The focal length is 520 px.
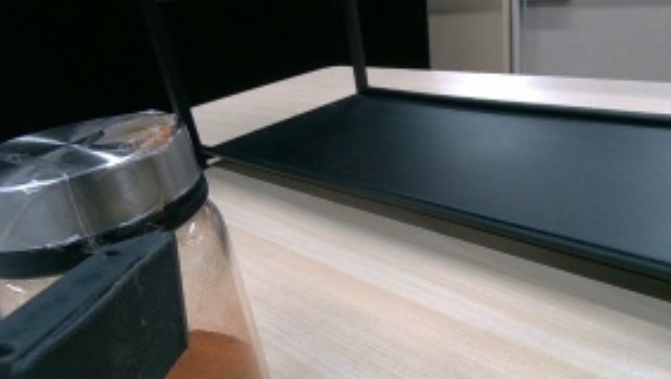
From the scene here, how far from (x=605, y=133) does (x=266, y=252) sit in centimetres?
24.1

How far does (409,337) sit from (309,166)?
190 mm

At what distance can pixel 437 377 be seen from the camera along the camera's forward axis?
178 mm

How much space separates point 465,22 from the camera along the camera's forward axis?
177.4 centimetres

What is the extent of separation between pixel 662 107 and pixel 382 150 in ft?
0.799

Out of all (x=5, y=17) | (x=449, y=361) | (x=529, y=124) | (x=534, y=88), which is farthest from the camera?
(x=5, y=17)

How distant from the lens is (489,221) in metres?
0.253

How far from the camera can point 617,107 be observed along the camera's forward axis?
1.396 feet

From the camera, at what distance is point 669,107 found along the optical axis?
40.5 centimetres

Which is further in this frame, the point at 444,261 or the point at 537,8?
the point at 537,8

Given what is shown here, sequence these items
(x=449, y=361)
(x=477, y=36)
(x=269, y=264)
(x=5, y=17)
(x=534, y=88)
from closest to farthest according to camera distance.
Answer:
(x=449, y=361)
(x=269, y=264)
(x=534, y=88)
(x=5, y=17)
(x=477, y=36)

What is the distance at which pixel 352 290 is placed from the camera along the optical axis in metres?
0.240

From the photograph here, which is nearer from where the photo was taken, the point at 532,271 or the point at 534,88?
the point at 532,271

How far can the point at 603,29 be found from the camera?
148.2cm

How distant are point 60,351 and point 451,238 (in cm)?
23.4

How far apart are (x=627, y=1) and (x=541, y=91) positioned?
3.860 ft

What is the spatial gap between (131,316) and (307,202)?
27.8 centimetres

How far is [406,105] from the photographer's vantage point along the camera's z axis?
49.2 centimetres

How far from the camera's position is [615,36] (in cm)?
146.9

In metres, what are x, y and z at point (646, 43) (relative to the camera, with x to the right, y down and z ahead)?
(0.900, -0.423, 1.428)

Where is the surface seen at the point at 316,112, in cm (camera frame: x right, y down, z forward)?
(-1.7, -7.5, 51.3)

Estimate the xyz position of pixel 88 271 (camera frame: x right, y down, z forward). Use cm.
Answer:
(-3.1, 1.0, 6.8)

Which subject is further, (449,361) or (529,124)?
(529,124)
